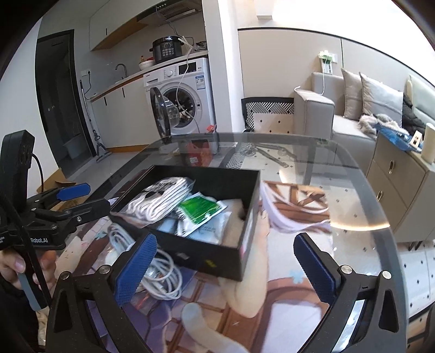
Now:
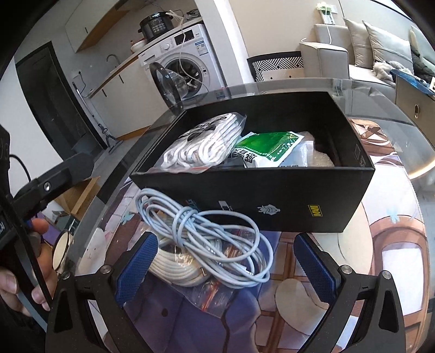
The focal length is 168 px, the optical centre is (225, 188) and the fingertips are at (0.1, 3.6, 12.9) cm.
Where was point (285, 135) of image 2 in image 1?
[214, 204]
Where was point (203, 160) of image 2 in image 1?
[147, 217]
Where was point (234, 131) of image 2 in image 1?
[180, 193]
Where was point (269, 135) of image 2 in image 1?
[204, 201]
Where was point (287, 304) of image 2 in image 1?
[188, 319]
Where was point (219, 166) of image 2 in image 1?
[157, 223]
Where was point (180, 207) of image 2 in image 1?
[132, 241]
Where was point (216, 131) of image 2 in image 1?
[164, 195]
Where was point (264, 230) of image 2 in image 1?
[185, 267]
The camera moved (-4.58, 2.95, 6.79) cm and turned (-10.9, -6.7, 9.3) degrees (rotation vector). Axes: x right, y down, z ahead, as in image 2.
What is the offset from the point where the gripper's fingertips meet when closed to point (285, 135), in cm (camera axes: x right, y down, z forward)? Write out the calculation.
Same point in image 1: (214, 204)
Lens distortion: too large to triangulate
Estimated depth ≈ 14.2 cm
Right of the camera ≈ 5.6 cm
Down from the camera ≈ -4.9 cm
Offset = (right, down, depth) − fingertips = (5.6, -4.9, 14.2) − (0.1, 3.6, 12.9) = (5.5, -8.5, 1.3) cm
If I closed now, would that point be between the fingertips? no
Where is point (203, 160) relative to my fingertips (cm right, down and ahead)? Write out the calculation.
Same point in image 1: (147, 217)
Lens distortion: too large to triangulate
Estimated depth ≈ 11.2 cm
Right of the camera = (x − centre x) × depth ÷ focal length = (203 − 225) × 11.2 ÷ 168 = -1.5 cm
Down from the camera = (y − centre y) × depth ÷ focal length = (160 − 188) × 11.2 ÷ 168 = -1.9 cm
Offset = (right, down, depth) − fingertips = (-1.5, -1.9, 11.2) − (0.1, 3.6, 12.9) = (-1.6, -5.5, -1.7) cm
If I closed now, would that point be between the fingertips? no
